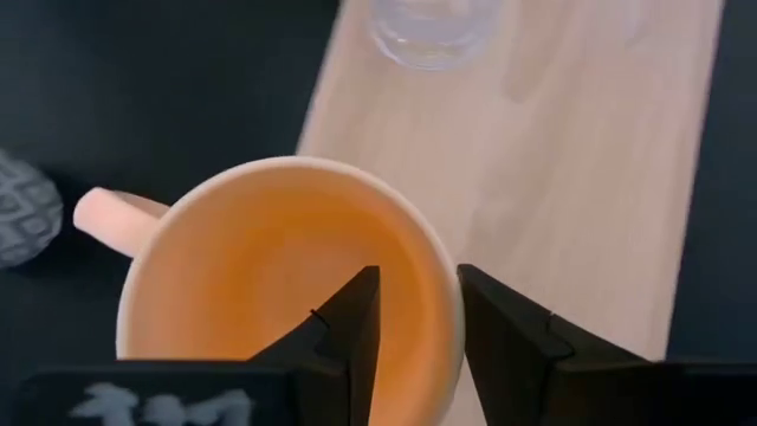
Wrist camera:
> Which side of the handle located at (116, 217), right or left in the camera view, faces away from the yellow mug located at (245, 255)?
Left
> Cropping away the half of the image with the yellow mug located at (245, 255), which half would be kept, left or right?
Right
